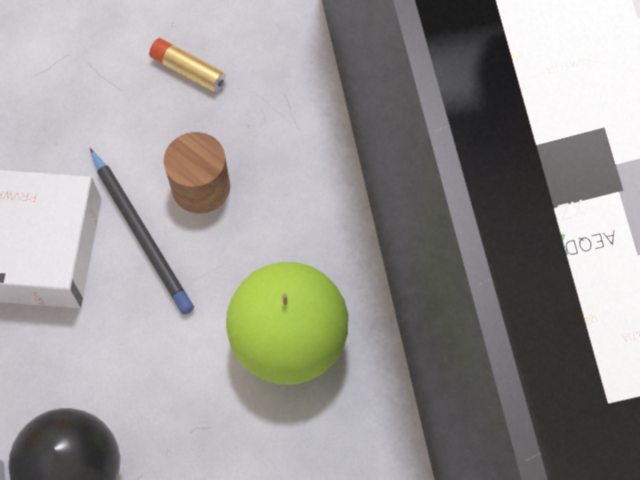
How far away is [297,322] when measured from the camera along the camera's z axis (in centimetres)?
56.7

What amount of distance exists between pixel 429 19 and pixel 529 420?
389 millimetres

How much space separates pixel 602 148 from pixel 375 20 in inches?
4.74

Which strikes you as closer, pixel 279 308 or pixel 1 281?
pixel 279 308

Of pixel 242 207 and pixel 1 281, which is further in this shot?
pixel 242 207

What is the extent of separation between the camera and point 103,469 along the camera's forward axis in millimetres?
554

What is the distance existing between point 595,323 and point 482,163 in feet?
0.726

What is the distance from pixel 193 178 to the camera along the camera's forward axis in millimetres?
629

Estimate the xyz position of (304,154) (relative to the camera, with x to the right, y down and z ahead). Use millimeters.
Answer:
(-10, -53, 676)

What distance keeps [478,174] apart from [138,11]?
248mm

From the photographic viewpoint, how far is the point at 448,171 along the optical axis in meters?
0.422

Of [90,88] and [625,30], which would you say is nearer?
[625,30]

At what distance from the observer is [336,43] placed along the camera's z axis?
683 millimetres

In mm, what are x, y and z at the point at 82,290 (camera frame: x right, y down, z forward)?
(-137, 29, 635)

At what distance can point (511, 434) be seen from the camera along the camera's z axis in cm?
38.0

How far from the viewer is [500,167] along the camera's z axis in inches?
26.28

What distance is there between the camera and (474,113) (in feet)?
2.242
